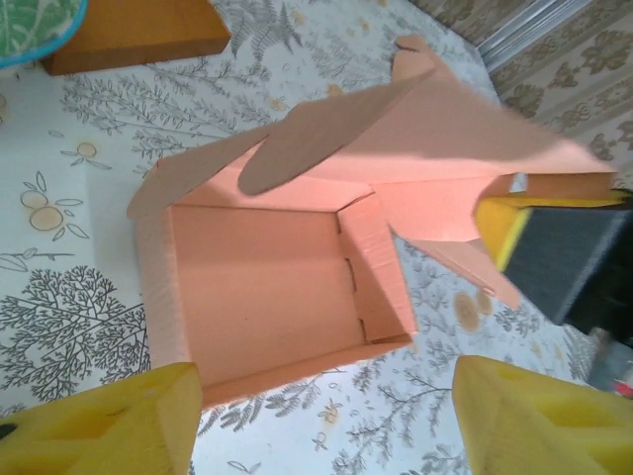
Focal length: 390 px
In the wrist camera image, pointing straight at the leaf-patterned bowl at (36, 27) requires the gripper to move up.
To line the gripper up with the cardboard at (273, 282), it needs to move 3.0 centimetres left.
The leaf-patterned bowl lies ahead of the gripper tips, along the gripper axis, by 12.4 centimetres.
